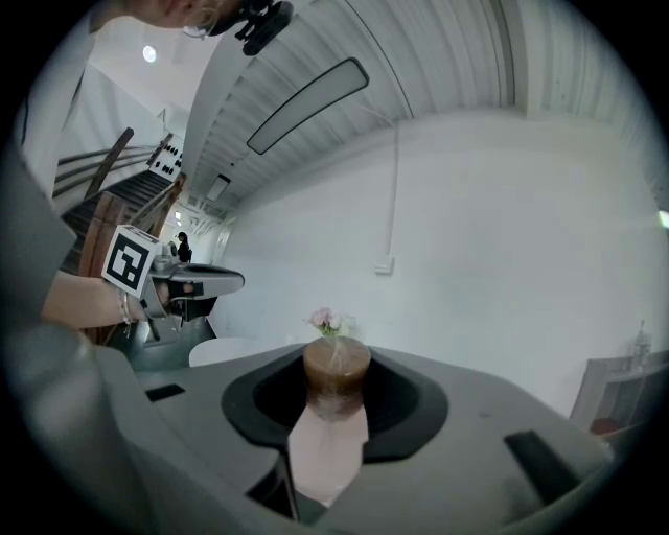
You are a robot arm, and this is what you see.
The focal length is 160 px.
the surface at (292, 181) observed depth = 5.8 ft
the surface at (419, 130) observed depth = 2.9 ft
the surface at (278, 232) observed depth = 5.1 ft
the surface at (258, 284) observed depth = 4.9 ft
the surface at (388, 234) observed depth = 2.7 ft
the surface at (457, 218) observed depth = 2.0 ft
